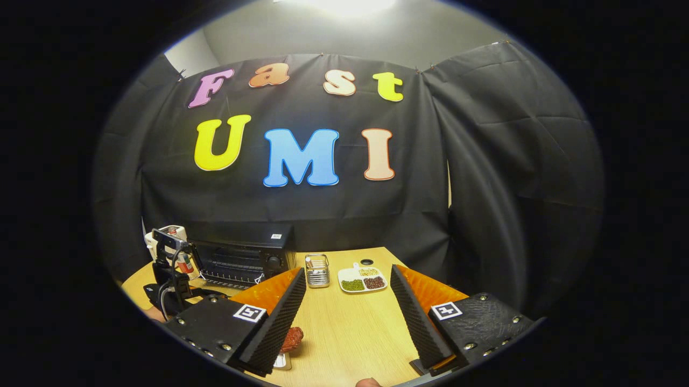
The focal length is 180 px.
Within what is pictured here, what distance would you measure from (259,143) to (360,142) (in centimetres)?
46.8

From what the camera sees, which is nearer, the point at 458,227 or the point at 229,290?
the point at 229,290

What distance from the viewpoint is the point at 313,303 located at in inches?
14.68

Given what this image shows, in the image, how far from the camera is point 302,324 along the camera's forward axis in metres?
0.283

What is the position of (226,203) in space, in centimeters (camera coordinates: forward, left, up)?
(66.4, 55.8, -3.1)

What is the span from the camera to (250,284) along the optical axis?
37.7 cm

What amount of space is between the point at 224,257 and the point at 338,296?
43.5 centimetres

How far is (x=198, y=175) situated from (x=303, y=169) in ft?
1.818

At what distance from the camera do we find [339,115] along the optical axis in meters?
0.752

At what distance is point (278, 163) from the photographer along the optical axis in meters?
0.705

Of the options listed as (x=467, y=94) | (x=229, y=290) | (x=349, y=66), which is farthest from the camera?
(x=349, y=66)

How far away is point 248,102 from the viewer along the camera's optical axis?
0.658 meters

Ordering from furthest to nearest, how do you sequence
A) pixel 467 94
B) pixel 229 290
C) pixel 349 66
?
pixel 349 66, pixel 467 94, pixel 229 290

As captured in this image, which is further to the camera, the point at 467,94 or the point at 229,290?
the point at 467,94

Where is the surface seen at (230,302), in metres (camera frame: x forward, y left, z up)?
(0.063, 0.066, -0.068)

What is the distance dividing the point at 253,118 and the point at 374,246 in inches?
36.26

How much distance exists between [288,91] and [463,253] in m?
1.329

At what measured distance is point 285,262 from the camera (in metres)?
0.399

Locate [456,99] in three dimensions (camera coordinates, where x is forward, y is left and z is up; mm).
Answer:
(683, -619, 633)

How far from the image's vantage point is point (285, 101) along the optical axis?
69.7cm

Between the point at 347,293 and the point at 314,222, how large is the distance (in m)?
0.394

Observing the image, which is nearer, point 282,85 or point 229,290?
point 229,290

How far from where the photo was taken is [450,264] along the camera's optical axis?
79.4 cm
